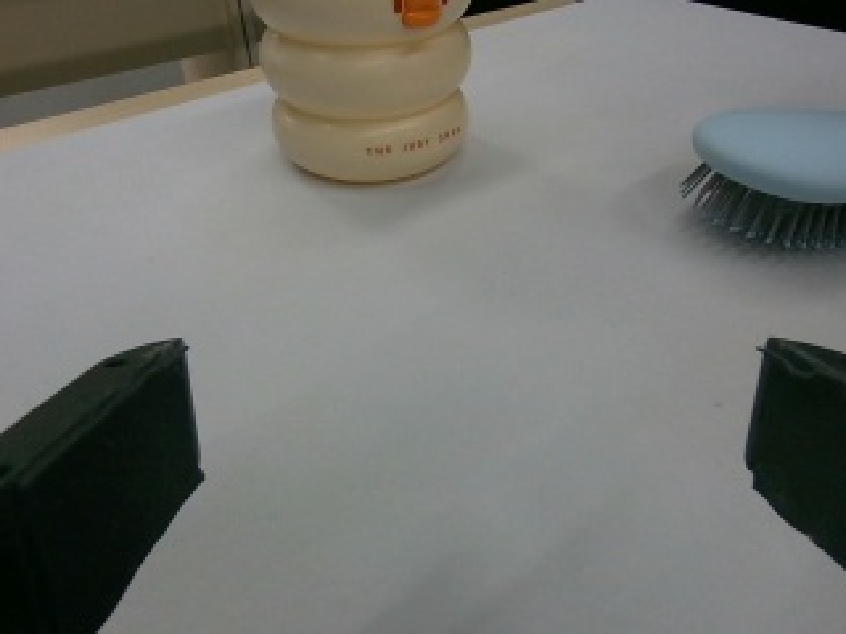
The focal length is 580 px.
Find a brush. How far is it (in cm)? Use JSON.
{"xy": [839, 157], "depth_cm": 23.2}
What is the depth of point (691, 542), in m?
0.149
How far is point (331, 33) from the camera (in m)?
0.240
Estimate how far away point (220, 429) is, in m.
0.177
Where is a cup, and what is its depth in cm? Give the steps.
Position in the image: (368, 91)
Edge pixels: (273, 91), (461, 91)
Size in pixels = 461 - 273 = 188 px
True size ~ 9.0 cm
Distance = focal length * true size / size in pixels = 580 * 9.0 / 188 = 27.8 cm
